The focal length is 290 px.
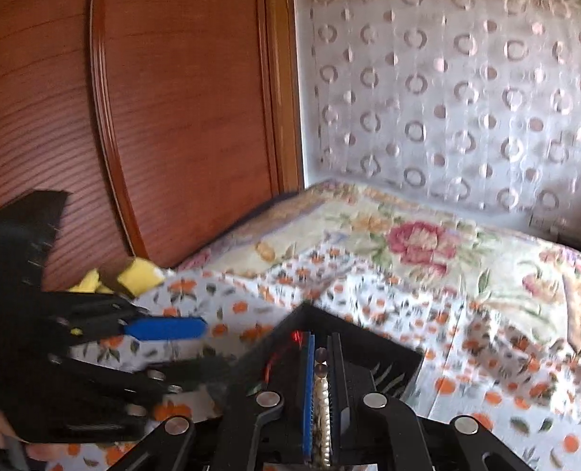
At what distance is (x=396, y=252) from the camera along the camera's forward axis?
0.917 meters

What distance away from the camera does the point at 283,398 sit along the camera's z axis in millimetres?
78

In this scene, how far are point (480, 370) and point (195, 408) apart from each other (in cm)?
55.6

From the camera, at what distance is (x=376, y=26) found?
1.515m

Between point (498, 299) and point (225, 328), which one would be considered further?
point (498, 299)

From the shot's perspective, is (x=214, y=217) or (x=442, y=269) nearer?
(x=442, y=269)

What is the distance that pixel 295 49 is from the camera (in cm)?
190.8

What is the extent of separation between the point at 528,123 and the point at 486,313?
138.5 centimetres

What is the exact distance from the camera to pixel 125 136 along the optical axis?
74.0 cm

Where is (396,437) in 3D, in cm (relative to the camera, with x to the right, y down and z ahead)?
(2.5, 5.0, 5.6)

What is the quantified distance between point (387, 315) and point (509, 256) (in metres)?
0.570

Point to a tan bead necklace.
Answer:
[322, 412]

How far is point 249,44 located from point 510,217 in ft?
5.826

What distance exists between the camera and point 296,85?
203.6 cm

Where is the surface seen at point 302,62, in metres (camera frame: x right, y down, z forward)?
(0.059, -1.322, 1.950)

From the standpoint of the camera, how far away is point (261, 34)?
3.331 feet

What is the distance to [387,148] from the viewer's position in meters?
1.879

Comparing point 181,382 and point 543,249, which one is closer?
point 181,382
